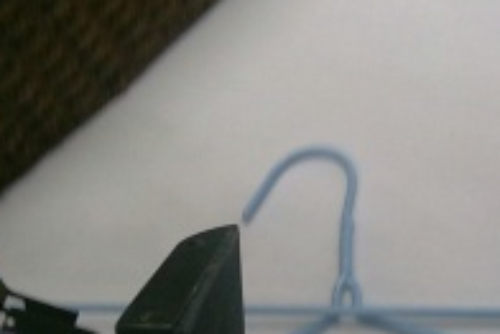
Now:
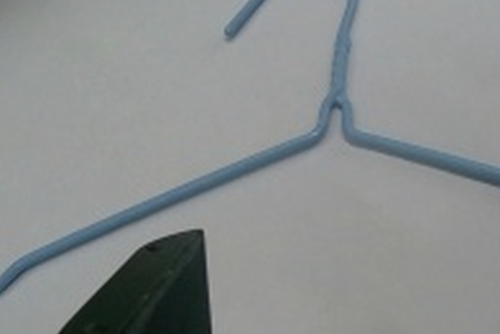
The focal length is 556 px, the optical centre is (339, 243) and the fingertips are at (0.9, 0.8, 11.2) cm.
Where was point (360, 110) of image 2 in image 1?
[367, 291]
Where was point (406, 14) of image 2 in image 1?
[400, 194]
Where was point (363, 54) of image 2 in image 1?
[365, 237]
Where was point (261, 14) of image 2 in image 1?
[273, 194]
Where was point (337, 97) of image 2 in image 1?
[346, 279]
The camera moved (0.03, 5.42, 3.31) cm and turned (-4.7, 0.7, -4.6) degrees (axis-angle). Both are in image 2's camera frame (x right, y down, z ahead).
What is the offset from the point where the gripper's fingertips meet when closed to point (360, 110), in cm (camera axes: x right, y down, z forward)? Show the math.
Match in image 1: (367, 291)
Lens distortion: small
With the camera's turn undone = (367, 291) rotated by (4.7, -0.7, 4.6) degrees = (358, 247)
Parallax in y = 247 - 110 = 137 px
Pixels from centre = 247 - 243 = 4 px
Depth = (focal length * move down - pixels from centre * move ahead) / parallax = (556 * 5.42 - 4 * 3.31) / 137 = (3013.52 - 13.24) / 137 = 3000.28 / 137 = 21.9 cm
Right of the camera = (x - centre x) * depth / focal length = (360 - 339) * 21.9 / 556 = 0.8 cm
Down from the camera = (y - centre y) * depth / focal length = (110 - 243) * 21.9 / 556 = -5.2 cm
From the fingertips = (right, down, depth) - fingertips = (0.8, -5.2, 21.9) - (0.9, 0.8, 11.2) = (-0.1, -6.0, 10.7) cm
Between the fingers? no
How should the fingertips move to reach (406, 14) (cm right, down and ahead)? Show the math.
Match in image 1: (400, 194)
Lens distortion: small
With the camera's turn undone = (400, 194) rotated by (4.7, -0.7, 4.6) degrees = (399, 153)
Parallax in y = 153 - 14 = 139 px
Pixels from centre = 153 - 243 = -90 px
Depth = (focal length * move down - pixels from centre * move ahead) / parallax = (556 * 5.42 - (-90) * 3.31) / 139 = (3013.52 - (-297.9)) / 139 = 3311.42 / 139 = 23.8 cm
Right of the camera = (x - centre x) * depth / focal length = (406 - 339) * 23.8 / 556 = 2.9 cm
Down from the camera = (y - centre y) * depth / focal length = (14 - 243) * 23.8 / 556 = -9.8 cm
From the fingertips = (right, down, depth) - fingertips = (2.9, -9.8, 23.8) - (0.9, 0.8, 11.2) = (2.0, -10.6, 12.6) cm
Between the fingers? no
